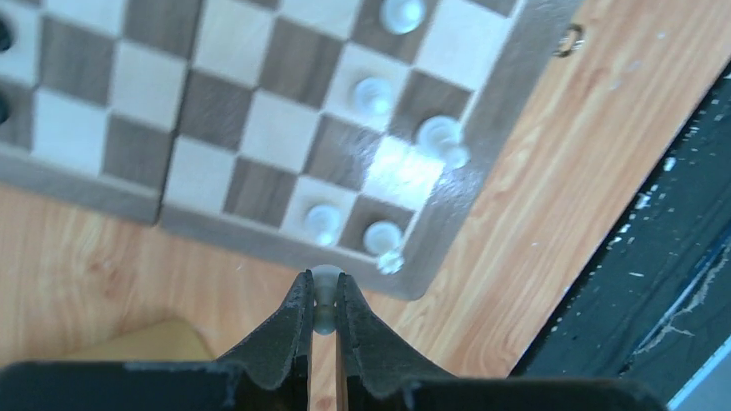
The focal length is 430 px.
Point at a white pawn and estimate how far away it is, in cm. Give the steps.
Pixel: (383, 234)
Opposite edges: (365, 248), (400, 247)
Span in the image = √((400 − 365)² + (248 − 247)²) = 35 px
True span ≈ 1.7 cm
Distance from the camera = focal length × true span ÷ span in the image = 430 × 1.7 ÷ 35 = 20.9 cm
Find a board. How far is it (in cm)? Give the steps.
Pixel: (280, 152)
Opposite edges: (186, 82), (502, 145)
Span in the image = √((502 − 186)² + (145 − 82)²) = 322 px
True span ≈ 14.4 cm
Distance from the camera = focal length × true span ÷ span in the image = 430 × 14.4 ÷ 322 = 19.2 cm
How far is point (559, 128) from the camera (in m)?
0.223
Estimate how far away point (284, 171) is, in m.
0.202
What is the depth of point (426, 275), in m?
0.232
